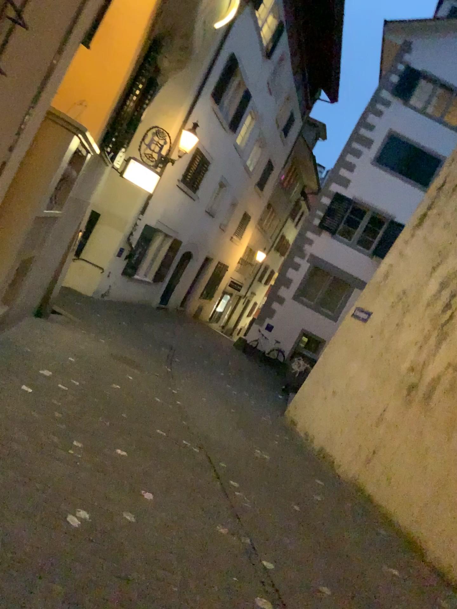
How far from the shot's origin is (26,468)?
2.92m

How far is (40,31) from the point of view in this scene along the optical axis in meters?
2.38

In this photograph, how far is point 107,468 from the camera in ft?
11.7

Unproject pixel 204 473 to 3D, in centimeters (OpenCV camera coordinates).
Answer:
(-21, 161, 466)

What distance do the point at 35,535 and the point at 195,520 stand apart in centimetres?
139

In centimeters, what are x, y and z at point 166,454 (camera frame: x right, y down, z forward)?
(-56, 142, 461)

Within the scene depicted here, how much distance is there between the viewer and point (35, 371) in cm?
491

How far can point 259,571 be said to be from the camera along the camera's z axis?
3203 millimetres

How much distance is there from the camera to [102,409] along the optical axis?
4867mm

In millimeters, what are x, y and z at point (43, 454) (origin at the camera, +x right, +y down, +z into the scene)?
(-1178, 996, 3240)

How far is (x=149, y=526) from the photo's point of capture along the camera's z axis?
9.99 ft

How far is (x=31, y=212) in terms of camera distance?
4.53 m

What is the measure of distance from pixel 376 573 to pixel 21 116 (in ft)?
13.5

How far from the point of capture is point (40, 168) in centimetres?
433
